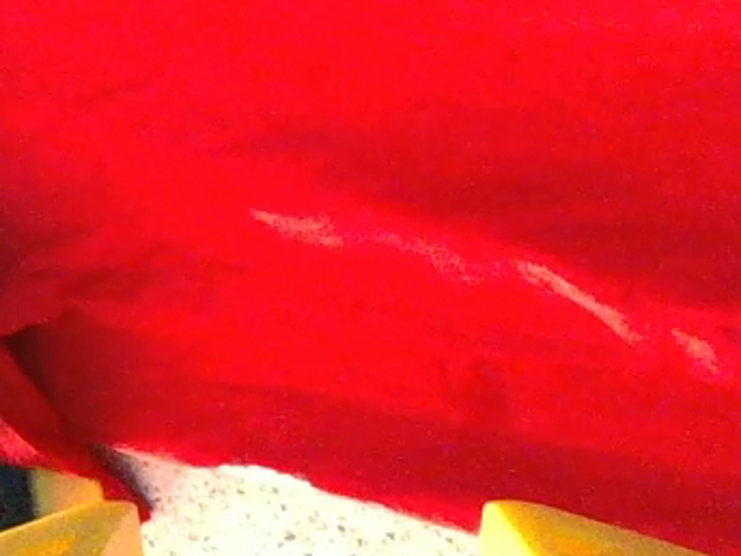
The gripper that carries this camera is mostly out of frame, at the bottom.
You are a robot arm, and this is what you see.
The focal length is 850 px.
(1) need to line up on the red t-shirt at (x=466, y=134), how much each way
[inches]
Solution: 1.5 in right, 0.2 in up.
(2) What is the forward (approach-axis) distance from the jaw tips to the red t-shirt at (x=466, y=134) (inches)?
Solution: 4.7 in.
